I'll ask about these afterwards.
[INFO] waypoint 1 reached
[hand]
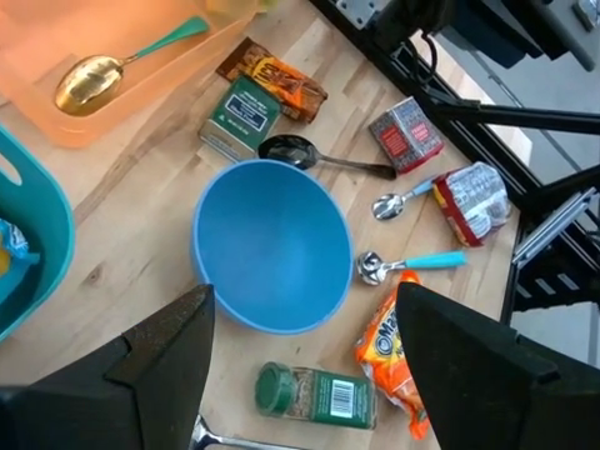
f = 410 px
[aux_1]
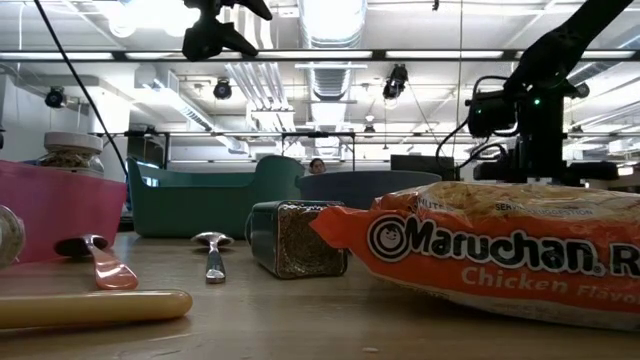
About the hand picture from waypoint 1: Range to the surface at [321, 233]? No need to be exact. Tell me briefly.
The surface at [321, 233] lies at roughly 15in from the camera.
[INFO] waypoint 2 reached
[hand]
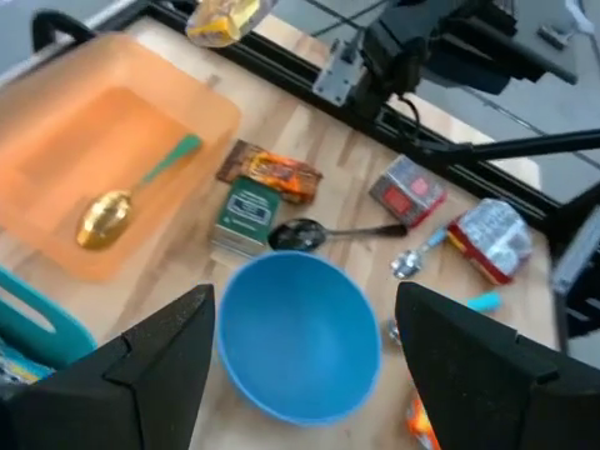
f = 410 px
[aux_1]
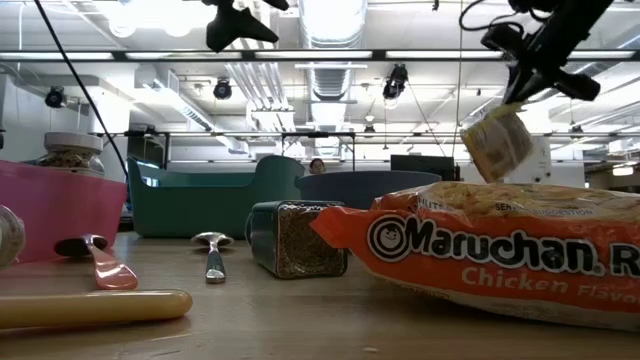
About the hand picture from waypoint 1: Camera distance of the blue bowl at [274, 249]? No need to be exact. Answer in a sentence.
As far as I can tell, the blue bowl at [274, 249] is 16in from the camera.
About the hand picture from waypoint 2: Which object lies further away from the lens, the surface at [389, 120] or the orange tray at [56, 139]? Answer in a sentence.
Of the surface at [389, 120] and the orange tray at [56, 139], the more distant from the viewpoint is the surface at [389, 120].
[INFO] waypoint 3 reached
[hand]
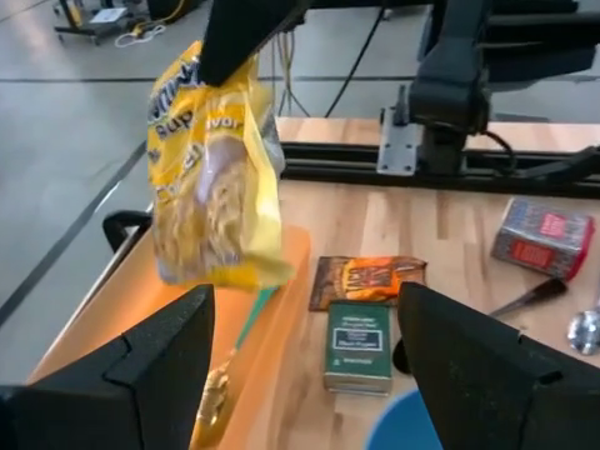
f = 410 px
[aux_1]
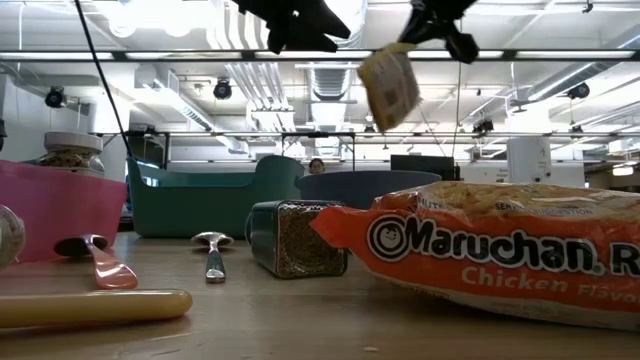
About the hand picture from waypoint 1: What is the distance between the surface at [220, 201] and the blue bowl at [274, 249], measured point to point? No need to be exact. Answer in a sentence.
The distance from the surface at [220, 201] to the blue bowl at [274, 249] is 3in.
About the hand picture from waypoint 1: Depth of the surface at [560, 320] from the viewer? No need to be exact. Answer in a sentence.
The z-distance from the camera to the surface at [560, 320] is 91in.
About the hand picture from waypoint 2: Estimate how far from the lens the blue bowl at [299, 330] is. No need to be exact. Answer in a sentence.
The blue bowl at [299, 330] has a depth from the camera of 16in.
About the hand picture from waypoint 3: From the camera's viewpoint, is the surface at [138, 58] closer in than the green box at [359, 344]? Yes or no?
No
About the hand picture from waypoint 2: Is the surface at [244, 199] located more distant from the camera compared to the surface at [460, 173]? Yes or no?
No
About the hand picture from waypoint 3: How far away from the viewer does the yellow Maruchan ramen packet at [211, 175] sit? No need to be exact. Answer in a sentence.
As far as I can tell, the yellow Maruchan ramen packet at [211, 175] is 6in from the camera.
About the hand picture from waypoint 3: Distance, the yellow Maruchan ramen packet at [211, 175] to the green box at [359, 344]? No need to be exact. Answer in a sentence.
A straight line from the yellow Maruchan ramen packet at [211, 175] to the green box at [359, 344] would be 10in long.
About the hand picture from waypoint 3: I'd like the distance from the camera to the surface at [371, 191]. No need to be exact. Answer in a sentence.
Along the camera's viewing axis, the surface at [371, 191] is 23in out.
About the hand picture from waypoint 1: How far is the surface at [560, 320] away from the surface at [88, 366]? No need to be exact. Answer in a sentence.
The vector from the surface at [560, 320] to the surface at [88, 366] has a length of 108in.
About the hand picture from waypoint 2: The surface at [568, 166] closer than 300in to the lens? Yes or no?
Yes
